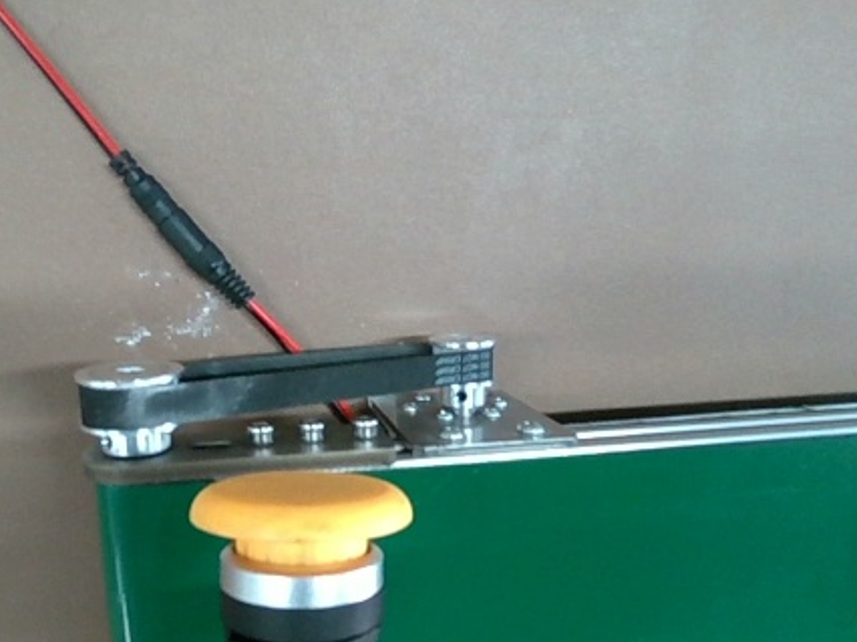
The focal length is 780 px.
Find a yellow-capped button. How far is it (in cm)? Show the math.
Position in the image: (320, 522)
Edge pixels: (189, 516), (407, 525)
Size in the image = √((407 - 189)² + (525 - 516)²) = 218 px
Actual size ≈ 4.0 cm
Depth = focal length · actual size / size in the image = 780 · 4.0 / 218 = 14.3 cm
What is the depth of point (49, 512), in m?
0.268
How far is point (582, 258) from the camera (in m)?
0.282
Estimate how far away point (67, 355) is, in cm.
25.6
